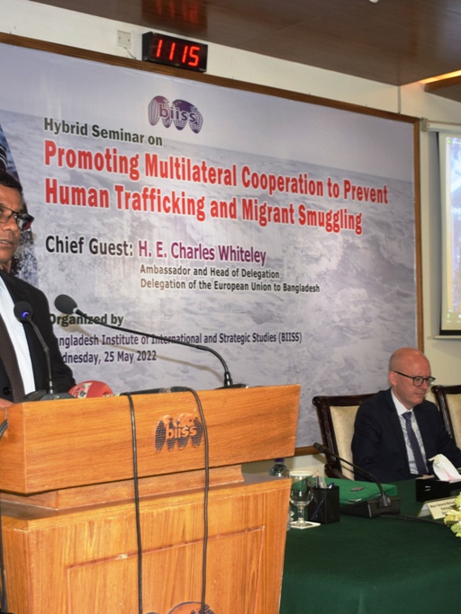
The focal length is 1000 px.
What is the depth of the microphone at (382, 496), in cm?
323.0
